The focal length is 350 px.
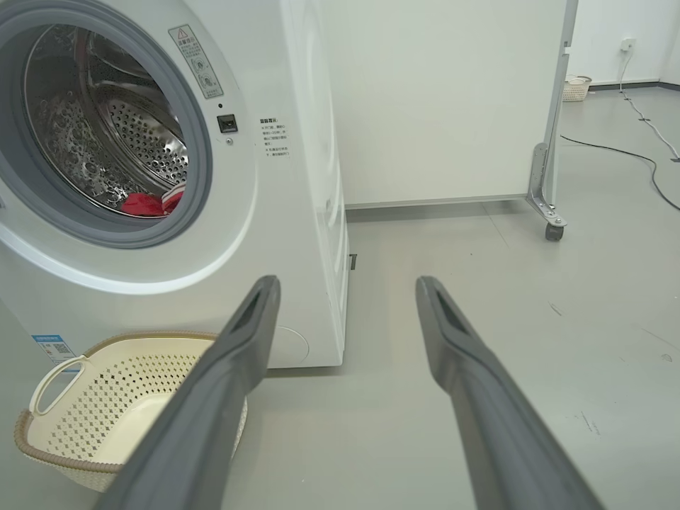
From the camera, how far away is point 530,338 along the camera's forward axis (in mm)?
675

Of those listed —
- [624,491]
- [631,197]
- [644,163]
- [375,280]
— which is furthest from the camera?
[644,163]

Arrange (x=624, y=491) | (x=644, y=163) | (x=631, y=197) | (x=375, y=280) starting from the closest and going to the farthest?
(x=624, y=491)
(x=375, y=280)
(x=631, y=197)
(x=644, y=163)

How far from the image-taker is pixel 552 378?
1.944 ft

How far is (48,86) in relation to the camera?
1.858 feet

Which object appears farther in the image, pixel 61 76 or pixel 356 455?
pixel 61 76

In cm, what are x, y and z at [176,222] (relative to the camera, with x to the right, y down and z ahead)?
(-23.0, -4.5, 49.2)

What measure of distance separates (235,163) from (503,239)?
31.92 inches

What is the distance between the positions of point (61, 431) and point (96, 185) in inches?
15.73

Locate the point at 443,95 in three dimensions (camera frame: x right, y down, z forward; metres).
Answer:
(0.258, -0.401, 0.918)

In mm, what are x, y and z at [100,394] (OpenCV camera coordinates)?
(-393, 229, 548)

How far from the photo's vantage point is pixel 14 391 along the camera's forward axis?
0.667m

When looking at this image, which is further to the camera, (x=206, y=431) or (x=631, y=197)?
(x=631, y=197)

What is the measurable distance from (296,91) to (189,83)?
0.124 metres

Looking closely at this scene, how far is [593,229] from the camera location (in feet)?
3.276

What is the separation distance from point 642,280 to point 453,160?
1.759 feet

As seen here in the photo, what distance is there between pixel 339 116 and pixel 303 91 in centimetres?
56.6

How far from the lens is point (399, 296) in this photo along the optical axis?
0.823 m

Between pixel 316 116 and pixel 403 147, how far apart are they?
1.716 feet

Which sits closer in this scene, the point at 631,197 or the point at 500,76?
the point at 500,76

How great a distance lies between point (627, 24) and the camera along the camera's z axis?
2136mm

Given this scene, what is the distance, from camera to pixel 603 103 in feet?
6.984

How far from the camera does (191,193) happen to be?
0.469 metres
